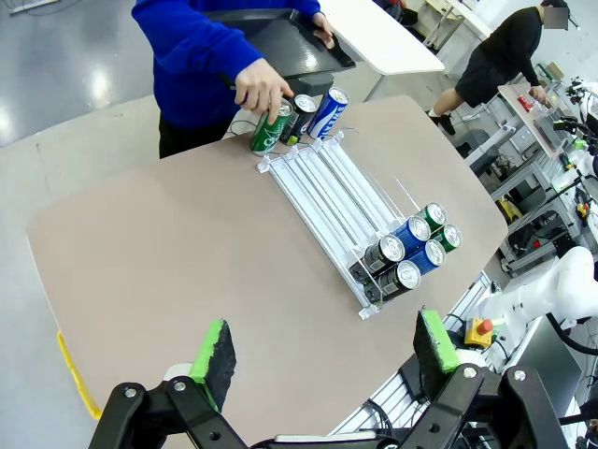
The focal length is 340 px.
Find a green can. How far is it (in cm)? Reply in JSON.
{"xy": [434, 214], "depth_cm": 63.0}
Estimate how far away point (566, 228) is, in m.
1.838
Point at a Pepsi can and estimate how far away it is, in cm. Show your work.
Position in the image: (414, 233)
Endpoints: (403, 224), (422, 245)
Span in pixels = sqrt((422 - 403)^2 + (245 - 224)^2) = 28 px
True span: about 5.2 cm
Depth = focal length * true span / span in pixels = 340 * 5.2 / 28 = 63.1 cm
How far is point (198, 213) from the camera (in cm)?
59.8
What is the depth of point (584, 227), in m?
1.778
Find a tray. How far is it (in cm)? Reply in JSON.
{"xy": [281, 33], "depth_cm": 77.6}
